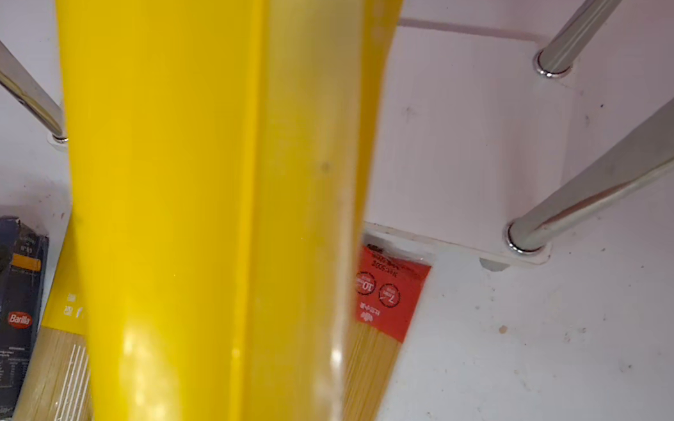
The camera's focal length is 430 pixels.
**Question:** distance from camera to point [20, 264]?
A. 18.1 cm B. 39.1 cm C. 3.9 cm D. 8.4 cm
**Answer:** B

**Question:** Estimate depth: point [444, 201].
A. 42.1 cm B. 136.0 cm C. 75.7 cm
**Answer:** A

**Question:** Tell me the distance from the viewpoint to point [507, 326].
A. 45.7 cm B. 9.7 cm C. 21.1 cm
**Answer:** A

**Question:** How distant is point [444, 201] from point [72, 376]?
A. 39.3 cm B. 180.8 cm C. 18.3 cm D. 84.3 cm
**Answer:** A

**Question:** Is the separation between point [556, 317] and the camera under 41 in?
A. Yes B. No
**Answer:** A

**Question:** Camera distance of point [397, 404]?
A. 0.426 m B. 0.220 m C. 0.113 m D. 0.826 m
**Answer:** A

